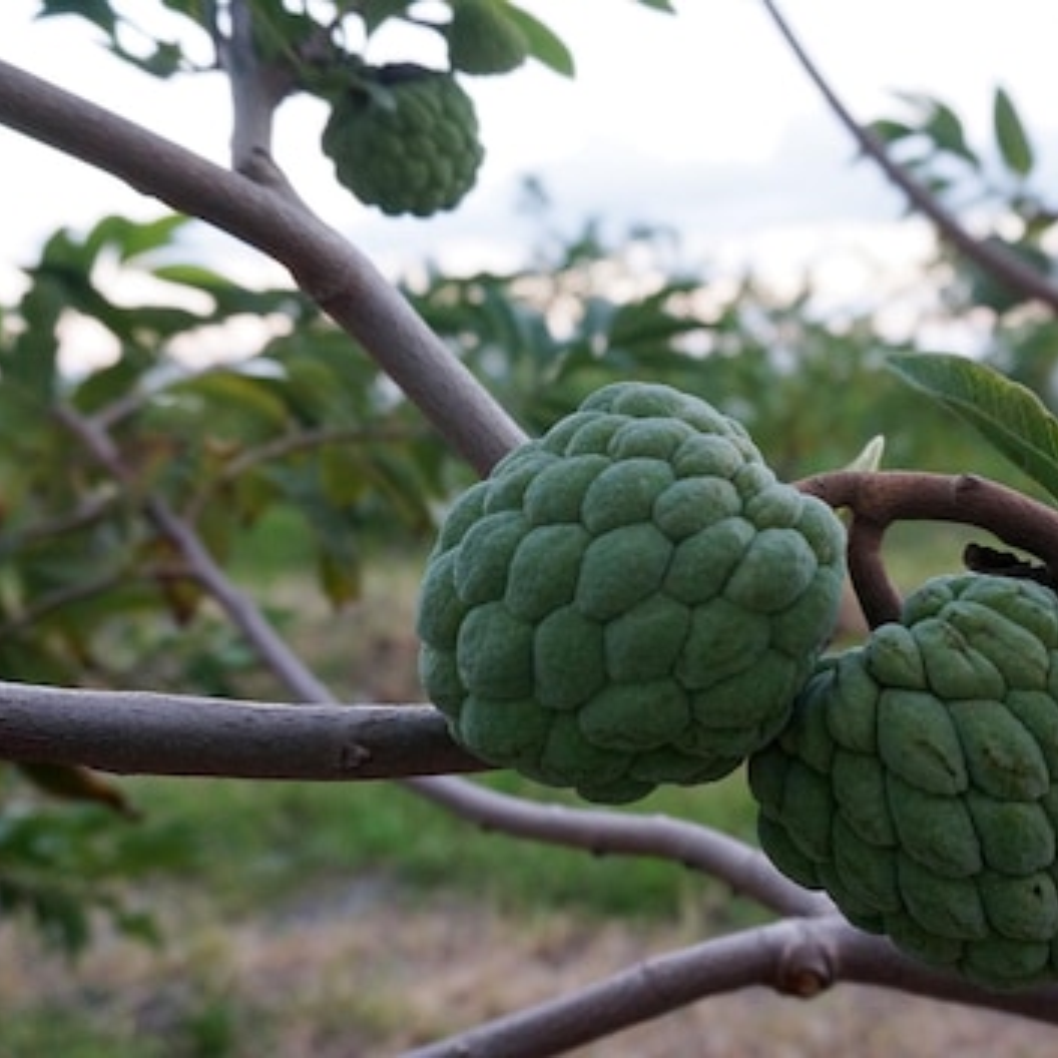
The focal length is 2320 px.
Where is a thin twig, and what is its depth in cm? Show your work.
Pixel: (452, 788)
Opposite edges: (61, 416), (807, 909)
Apparent size = sqrt((807 - 61)**2 + (909 - 416)**2) = 894 px
True size ~ 27.9 cm
Depth = focal length * true size / apparent size = 2320 * 27.9 / 894 = 72.4 cm
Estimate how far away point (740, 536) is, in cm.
43.0
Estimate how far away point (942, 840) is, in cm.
43.5
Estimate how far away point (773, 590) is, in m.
0.427
